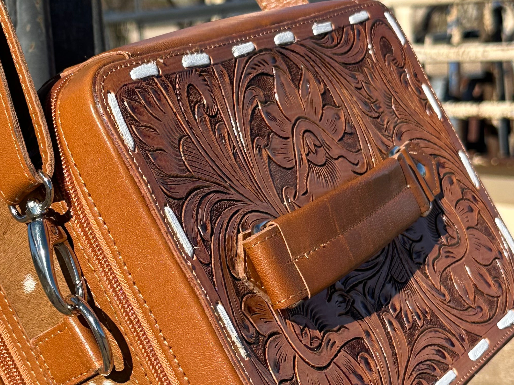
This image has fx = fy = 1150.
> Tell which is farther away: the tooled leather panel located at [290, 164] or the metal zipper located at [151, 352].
My answer is the tooled leather panel.
